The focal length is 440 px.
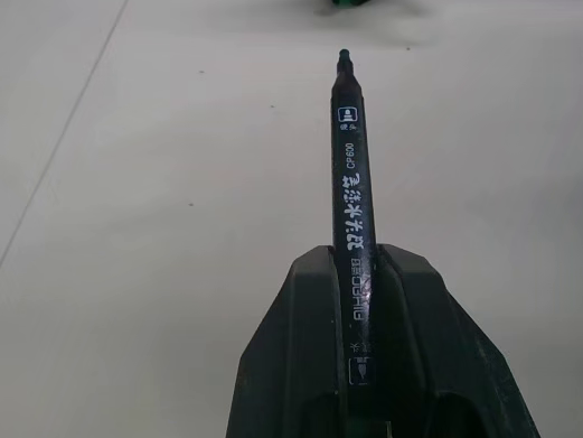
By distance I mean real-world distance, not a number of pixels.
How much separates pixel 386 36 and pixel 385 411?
0.966ft

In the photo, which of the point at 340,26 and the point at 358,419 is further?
the point at 340,26

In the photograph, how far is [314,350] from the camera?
0.062m

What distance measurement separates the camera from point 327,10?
1.105 feet

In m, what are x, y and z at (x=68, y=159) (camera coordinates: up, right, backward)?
(0.039, -0.146, -0.297)

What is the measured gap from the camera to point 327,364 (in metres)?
0.060

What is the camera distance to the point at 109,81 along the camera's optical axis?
33.4 cm

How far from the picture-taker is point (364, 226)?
0.092 m

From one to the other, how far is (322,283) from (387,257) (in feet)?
0.055

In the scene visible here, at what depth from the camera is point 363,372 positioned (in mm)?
76

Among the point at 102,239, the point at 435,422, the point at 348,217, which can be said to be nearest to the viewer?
the point at 435,422

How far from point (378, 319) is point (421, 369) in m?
0.021

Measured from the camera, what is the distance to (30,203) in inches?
11.11

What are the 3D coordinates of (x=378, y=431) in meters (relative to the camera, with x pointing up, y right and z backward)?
(-0.037, 0.015, -0.075)

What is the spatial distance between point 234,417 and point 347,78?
0.287ft

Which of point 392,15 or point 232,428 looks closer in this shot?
point 232,428

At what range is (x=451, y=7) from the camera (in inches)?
12.69

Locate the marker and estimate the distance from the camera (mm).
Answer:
(349,203), 96 mm
